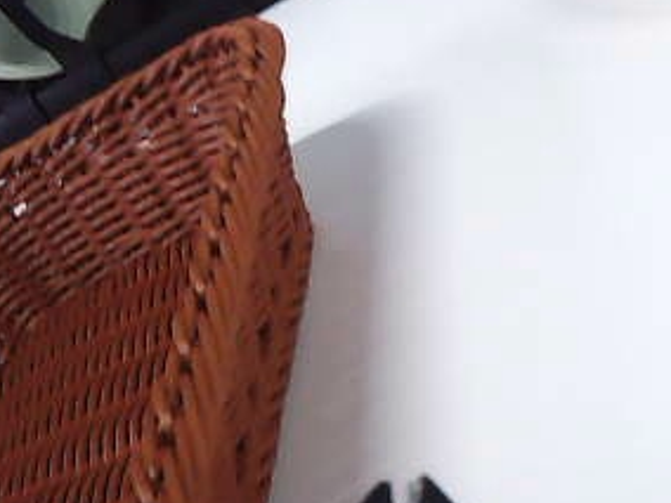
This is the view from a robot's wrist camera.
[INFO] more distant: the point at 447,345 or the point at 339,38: the point at 339,38
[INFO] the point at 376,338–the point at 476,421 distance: 0.058 m
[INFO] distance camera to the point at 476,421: 0.272 m
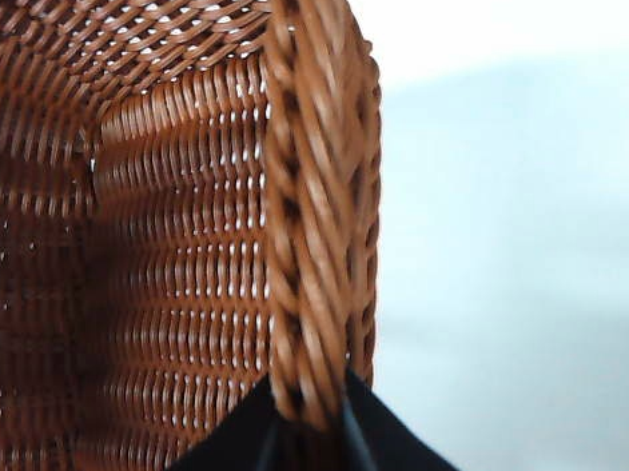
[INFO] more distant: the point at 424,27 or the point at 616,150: the point at 424,27
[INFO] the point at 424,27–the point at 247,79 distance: 0.202 m
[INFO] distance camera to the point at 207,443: 0.093 m
